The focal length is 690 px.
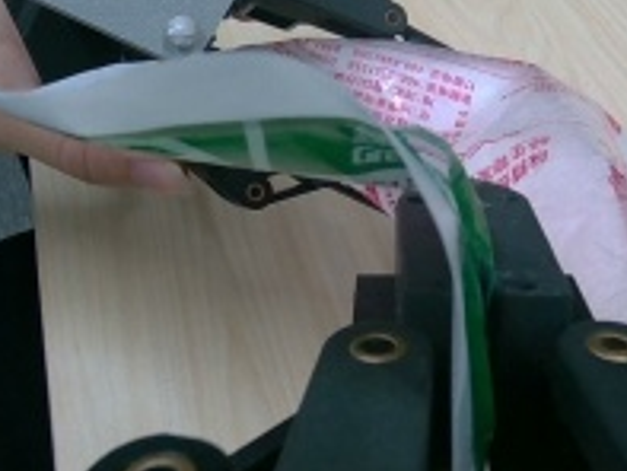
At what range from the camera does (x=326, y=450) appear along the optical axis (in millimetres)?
59

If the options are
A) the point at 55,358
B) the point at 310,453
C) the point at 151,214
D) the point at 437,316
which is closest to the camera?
the point at 310,453

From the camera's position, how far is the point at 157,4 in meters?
0.124

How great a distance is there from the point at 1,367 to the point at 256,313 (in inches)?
7.11

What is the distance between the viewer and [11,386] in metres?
0.377

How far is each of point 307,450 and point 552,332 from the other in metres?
0.033

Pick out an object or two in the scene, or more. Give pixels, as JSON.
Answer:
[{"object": "thin green-and-white strip", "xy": [249, 125]}]

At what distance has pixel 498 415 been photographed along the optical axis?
0.079 metres

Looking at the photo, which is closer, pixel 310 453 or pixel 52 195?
pixel 310 453

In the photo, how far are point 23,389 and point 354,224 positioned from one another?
20.2cm

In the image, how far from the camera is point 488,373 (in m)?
0.078

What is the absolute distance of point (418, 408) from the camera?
6.3 centimetres

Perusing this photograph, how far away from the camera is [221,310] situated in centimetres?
27.6

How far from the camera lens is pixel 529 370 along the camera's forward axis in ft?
0.253

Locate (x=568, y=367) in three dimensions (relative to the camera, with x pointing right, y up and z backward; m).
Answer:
(0.026, -0.013, -0.068)

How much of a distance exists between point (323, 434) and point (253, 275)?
223mm

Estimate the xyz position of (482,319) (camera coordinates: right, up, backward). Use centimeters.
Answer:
(1.9, -1.0, -7.8)

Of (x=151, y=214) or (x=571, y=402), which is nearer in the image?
(x=571, y=402)
